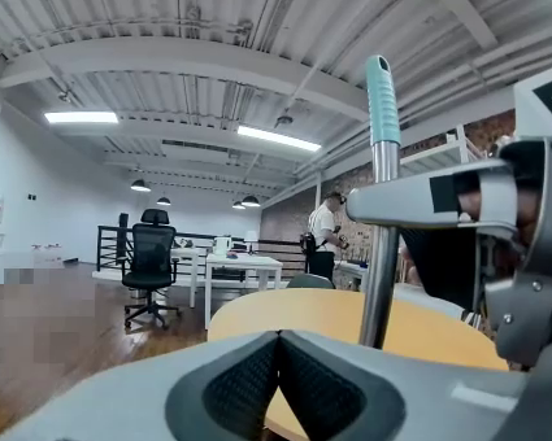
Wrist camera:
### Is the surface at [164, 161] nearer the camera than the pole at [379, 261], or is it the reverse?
the pole at [379, 261]

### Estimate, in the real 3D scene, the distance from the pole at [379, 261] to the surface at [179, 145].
13.6 ft

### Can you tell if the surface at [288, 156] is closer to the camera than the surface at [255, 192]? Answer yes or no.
yes

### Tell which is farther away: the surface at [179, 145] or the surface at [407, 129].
the surface at [179, 145]

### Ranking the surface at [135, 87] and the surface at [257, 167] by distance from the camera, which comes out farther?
the surface at [257, 167]

